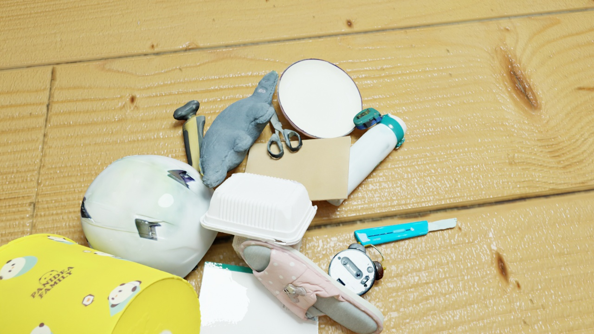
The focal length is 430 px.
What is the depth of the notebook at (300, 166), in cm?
82.4
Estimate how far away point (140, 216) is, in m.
0.68
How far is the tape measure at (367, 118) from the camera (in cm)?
87.4
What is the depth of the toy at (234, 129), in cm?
84.3
